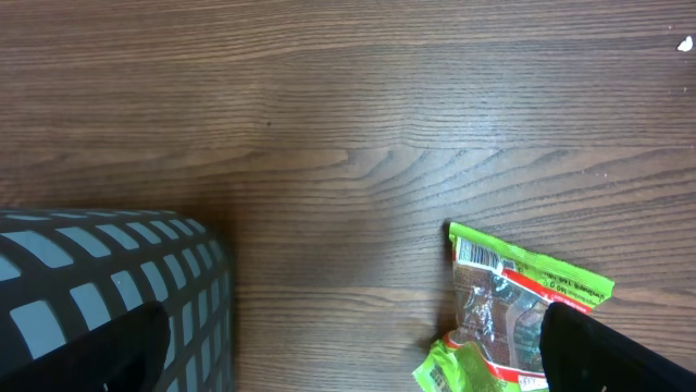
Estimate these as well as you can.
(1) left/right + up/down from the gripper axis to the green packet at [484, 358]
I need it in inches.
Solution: right: 4.0 in, down: 6.1 in
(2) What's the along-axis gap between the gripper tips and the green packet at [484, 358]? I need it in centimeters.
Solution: 11.5 cm
